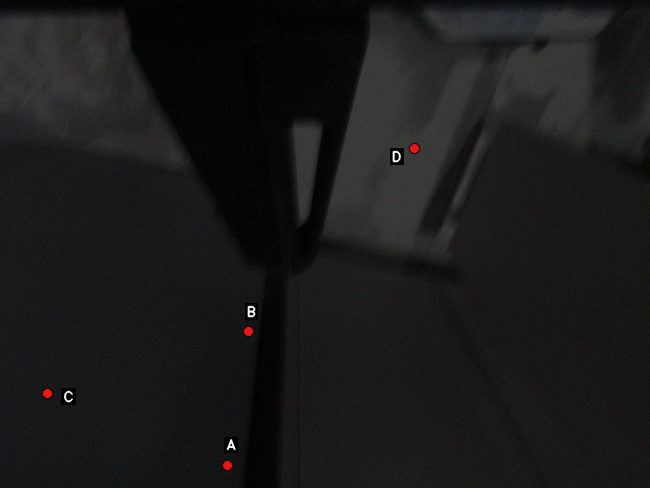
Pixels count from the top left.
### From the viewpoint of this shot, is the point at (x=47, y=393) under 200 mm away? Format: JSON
{"result": false}

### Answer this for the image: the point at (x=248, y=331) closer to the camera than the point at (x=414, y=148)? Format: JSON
{"result": true}

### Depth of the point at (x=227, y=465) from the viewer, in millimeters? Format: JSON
{"result_mm": 354}

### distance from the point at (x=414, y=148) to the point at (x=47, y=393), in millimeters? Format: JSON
{"result_mm": 778}

